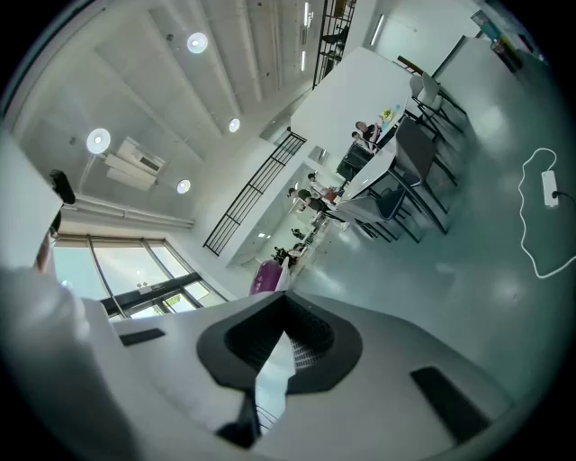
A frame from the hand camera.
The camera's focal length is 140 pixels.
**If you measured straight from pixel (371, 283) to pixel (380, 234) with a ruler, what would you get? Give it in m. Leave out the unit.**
0.59

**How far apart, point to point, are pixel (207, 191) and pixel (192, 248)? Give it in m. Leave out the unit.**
2.58

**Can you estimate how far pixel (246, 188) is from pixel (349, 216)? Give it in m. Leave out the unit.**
4.98

